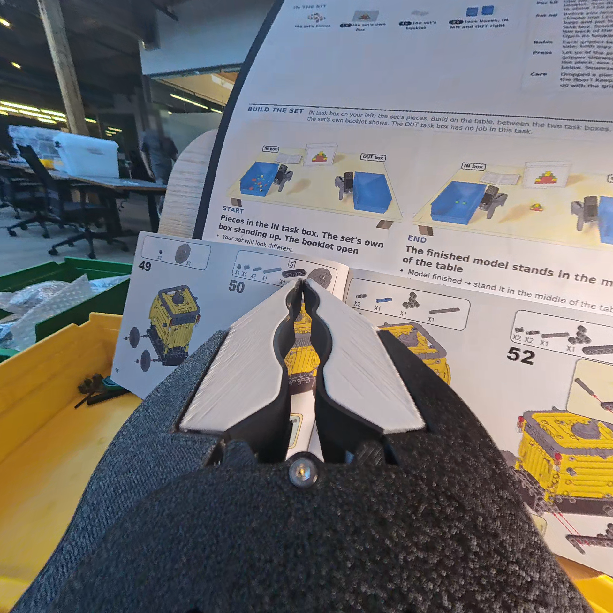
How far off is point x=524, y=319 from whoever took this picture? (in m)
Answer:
0.141 m
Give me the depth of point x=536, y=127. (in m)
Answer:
0.149 m
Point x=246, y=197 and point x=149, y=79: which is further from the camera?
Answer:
Point x=149, y=79
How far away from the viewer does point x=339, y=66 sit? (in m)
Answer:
0.187 m
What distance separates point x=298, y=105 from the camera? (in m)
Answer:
0.185 m
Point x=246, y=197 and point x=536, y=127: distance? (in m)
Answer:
0.182 m
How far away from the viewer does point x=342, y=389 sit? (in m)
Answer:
0.073 m
